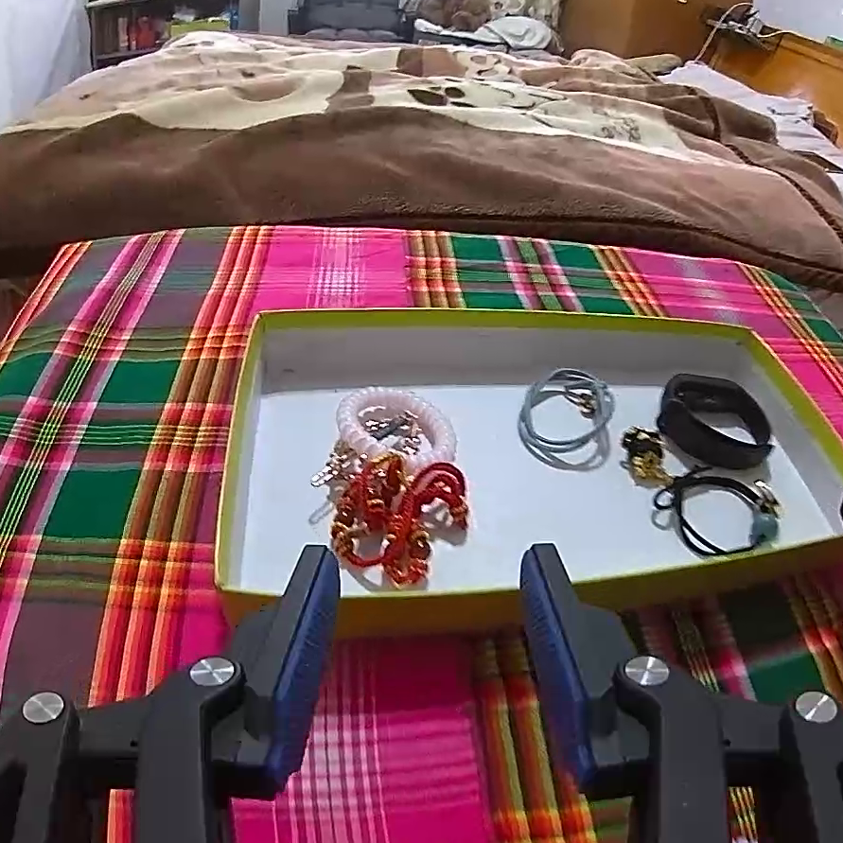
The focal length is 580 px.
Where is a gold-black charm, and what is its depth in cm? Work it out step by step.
Position in the image: (645, 458)
Edges: (638, 427), (650, 486)
Span in the image = √((650 − 638)² + (486 − 427)²) = 60 px
Physical span ≈ 2.7 cm
Distance = focal length × physical span / span in the image = 580 × 2.7 / 60 = 26.1 cm
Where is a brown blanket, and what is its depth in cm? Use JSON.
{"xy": [395, 146], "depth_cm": 72.9}
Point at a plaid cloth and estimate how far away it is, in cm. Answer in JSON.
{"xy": [81, 465], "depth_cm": 22.1}
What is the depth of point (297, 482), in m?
0.231
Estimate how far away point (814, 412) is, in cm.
25.9
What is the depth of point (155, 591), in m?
0.184
